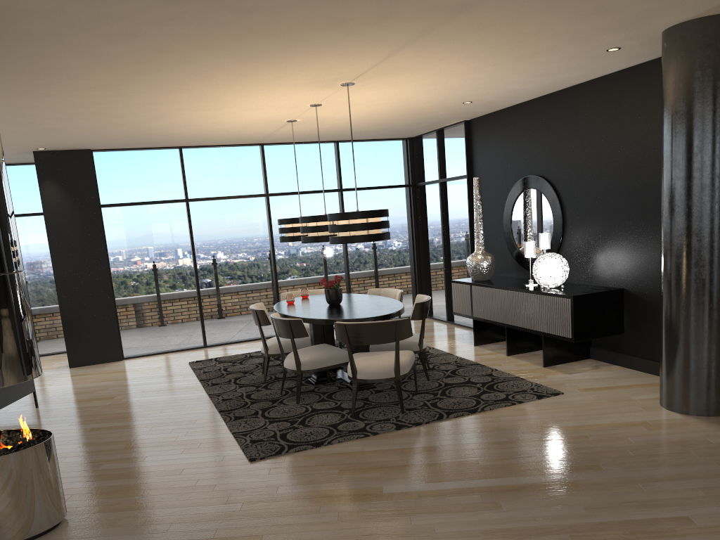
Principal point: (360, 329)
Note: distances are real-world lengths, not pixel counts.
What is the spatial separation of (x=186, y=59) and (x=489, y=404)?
11.3 feet

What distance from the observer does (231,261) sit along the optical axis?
8710 mm

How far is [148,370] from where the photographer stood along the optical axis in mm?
7578

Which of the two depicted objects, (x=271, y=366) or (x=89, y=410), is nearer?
(x=89, y=410)

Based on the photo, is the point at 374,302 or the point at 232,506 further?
the point at 374,302

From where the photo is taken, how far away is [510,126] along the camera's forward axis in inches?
281

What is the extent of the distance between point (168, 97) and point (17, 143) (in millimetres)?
2840

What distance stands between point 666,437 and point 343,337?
8.10 ft

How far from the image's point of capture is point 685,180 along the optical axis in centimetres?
431

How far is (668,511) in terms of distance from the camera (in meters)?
3.23

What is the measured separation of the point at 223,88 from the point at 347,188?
4193 mm

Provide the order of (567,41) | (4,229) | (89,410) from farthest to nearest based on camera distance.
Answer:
1. (89,410)
2. (567,41)
3. (4,229)

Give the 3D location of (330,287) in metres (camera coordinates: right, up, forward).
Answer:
(-0.30, 0.42, 6.30)

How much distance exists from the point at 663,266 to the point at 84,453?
4.62 metres

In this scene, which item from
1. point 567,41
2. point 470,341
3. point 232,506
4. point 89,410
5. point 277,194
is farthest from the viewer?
point 277,194

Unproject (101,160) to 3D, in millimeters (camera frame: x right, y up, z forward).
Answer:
(-3311, 2163, 7954)

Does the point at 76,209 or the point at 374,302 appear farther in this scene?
the point at 76,209

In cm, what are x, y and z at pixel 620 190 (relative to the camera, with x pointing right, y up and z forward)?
(241, 129, 575)

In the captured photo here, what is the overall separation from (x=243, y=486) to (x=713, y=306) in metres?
3.46

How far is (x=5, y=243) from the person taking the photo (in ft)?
10.8

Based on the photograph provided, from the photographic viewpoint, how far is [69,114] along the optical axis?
5576 mm

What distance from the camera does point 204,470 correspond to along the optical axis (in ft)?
14.0

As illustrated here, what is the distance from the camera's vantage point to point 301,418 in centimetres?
518
